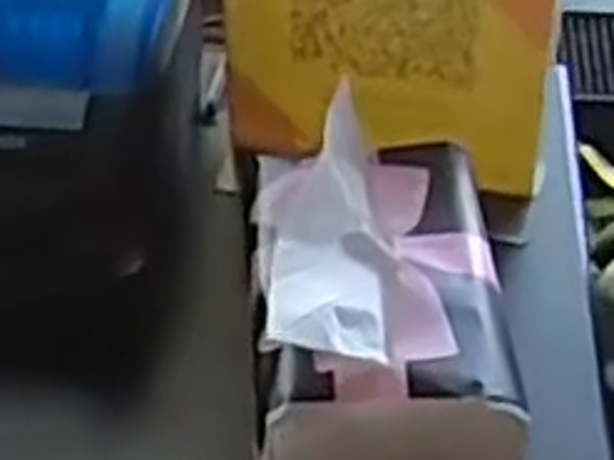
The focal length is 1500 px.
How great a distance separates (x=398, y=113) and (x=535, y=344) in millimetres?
123

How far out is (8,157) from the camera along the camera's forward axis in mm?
606

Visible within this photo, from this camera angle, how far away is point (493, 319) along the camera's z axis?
54.2 cm

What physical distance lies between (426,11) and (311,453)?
0.211 metres

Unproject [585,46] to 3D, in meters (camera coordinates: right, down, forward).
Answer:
(0.170, -0.112, 0.907)

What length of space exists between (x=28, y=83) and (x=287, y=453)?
7.86 inches

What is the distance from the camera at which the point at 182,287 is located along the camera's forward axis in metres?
0.654

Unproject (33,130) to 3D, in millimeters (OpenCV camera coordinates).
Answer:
(-110, -40, 605)

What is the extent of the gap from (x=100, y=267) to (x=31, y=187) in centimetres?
4.2

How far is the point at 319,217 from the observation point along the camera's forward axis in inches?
21.92

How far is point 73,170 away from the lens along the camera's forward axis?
0.603 metres

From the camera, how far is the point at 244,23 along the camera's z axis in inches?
26.21

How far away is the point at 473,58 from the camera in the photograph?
0.649 meters

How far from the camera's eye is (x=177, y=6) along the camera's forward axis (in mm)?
674

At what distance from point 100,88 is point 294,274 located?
5.50 inches

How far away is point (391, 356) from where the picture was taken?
520 mm

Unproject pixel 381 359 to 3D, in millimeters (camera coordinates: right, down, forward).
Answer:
(26, 44, 519)

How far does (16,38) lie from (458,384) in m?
0.246
